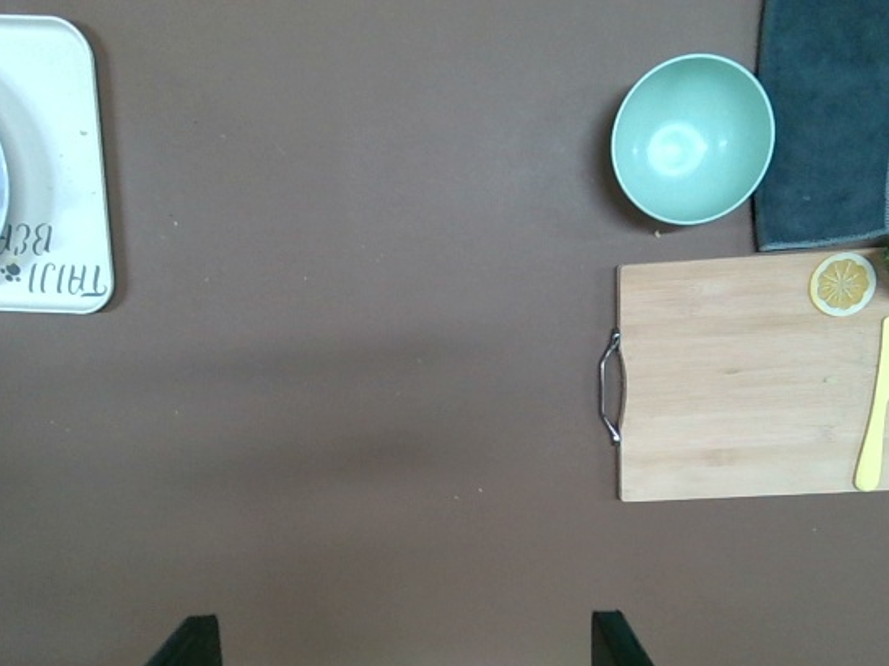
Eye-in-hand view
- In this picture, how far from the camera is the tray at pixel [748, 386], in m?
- Around 0.604m
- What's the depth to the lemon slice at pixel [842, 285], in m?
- Around 0.577m
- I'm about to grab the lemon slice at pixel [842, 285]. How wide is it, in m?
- Around 0.059m
